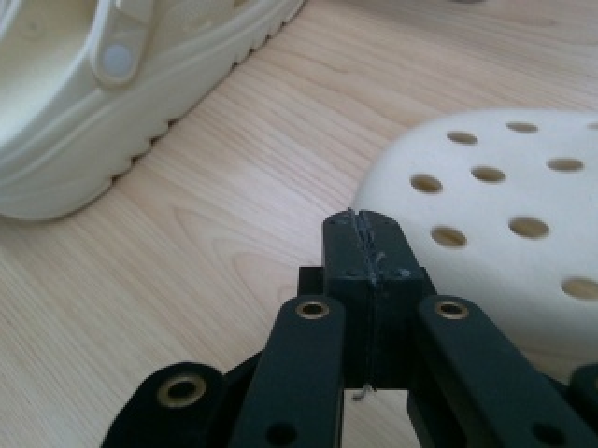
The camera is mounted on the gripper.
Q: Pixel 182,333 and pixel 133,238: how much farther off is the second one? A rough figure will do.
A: Roughly 3 centimetres.
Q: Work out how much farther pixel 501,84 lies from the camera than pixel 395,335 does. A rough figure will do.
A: Roughly 14 centimetres.
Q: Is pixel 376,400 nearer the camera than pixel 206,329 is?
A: Yes.
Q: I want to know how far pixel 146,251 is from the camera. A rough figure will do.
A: Roughly 21 centimetres.
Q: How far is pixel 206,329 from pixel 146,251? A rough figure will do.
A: Roughly 6 centimetres.
